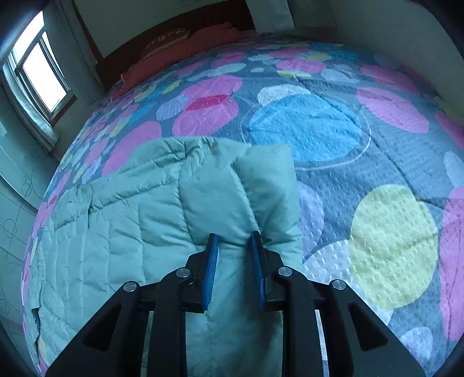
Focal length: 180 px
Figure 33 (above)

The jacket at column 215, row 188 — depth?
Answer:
about 14.9 centimetres
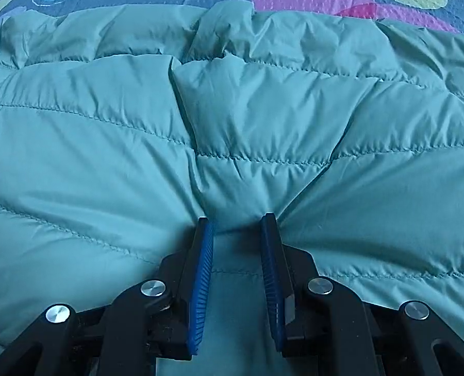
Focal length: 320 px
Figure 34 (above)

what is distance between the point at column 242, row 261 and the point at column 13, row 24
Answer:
about 22.0 centimetres
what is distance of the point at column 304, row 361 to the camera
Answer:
about 8.5 centimetres
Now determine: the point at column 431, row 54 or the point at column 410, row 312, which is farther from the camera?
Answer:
the point at column 431, row 54
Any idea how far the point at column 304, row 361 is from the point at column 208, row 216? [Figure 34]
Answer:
about 6.5 centimetres
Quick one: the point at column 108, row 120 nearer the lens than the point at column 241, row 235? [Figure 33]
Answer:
no
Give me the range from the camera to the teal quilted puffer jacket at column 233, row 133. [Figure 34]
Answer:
about 12.4 centimetres
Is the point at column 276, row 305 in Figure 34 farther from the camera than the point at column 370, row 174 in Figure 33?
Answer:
no
